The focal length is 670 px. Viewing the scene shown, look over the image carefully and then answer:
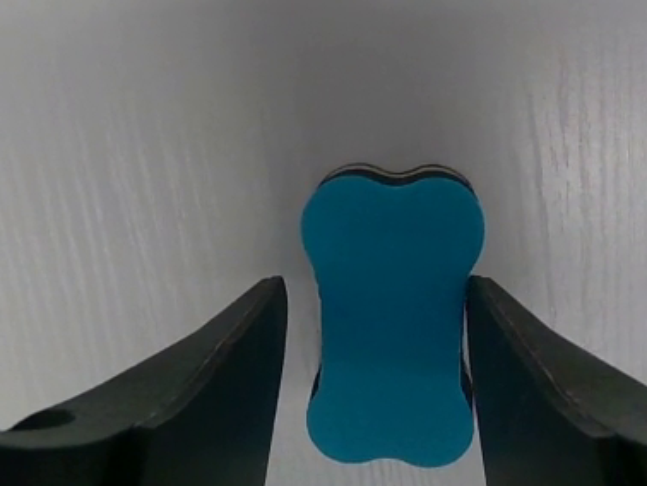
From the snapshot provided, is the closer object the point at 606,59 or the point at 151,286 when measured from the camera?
the point at 606,59

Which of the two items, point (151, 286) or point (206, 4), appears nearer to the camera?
point (206, 4)

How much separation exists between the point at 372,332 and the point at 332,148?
4.5 centimetres

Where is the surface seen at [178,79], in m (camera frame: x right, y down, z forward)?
(-0.035, -0.040, 0.163)

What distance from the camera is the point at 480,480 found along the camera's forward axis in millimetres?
183

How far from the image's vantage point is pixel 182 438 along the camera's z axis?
77 millimetres

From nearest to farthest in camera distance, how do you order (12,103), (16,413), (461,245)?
(461,245) → (12,103) → (16,413)

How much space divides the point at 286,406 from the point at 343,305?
0.044 m

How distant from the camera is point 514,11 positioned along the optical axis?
0.148 meters

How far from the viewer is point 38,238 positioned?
0.181 m

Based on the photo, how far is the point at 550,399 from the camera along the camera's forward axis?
0.081 meters

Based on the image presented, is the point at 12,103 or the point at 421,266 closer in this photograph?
the point at 421,266

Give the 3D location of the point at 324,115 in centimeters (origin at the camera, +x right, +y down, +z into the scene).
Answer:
(0.0, -3.1, 16.1)

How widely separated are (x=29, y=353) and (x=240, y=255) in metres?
0.067

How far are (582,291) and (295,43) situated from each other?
94mm

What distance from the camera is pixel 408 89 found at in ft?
0.513

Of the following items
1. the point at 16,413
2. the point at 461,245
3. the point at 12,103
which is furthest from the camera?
the point at 16,413

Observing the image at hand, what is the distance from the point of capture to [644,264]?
16.0cm

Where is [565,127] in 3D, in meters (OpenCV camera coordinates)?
(0.058, -0.027, 0.154)

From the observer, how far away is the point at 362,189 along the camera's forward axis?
0.148 meters

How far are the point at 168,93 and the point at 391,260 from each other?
0.223 ft

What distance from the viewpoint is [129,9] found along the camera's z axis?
16.0 centimetres

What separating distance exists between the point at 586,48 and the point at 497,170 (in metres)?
0.035
